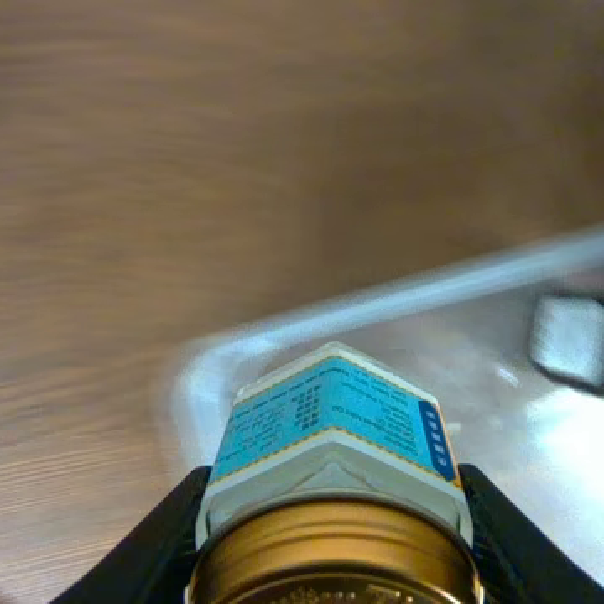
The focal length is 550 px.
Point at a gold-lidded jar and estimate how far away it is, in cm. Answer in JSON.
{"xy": [329, 551], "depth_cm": 6.5}
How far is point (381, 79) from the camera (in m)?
0.295
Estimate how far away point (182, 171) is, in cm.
27.8
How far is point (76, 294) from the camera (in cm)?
27.1
